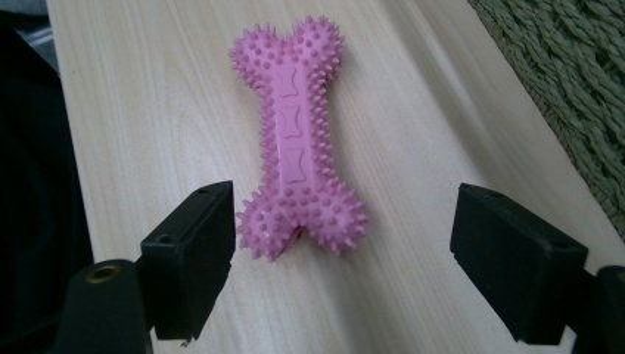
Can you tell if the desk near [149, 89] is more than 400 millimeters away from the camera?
nope
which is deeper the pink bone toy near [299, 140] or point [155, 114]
Between point [155, 114] and the pink bone toy near [299, 140], the one that lies farther from the camera is point [155, 114].
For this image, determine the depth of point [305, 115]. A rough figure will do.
Along the camera's viewing axis, point [305, 115] is 147 millimeters out.
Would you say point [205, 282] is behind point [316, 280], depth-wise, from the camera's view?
nope
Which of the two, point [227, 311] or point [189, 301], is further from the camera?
Given point [227, 311] and point [189, 301], the farther one from the lens is point [227, 311].
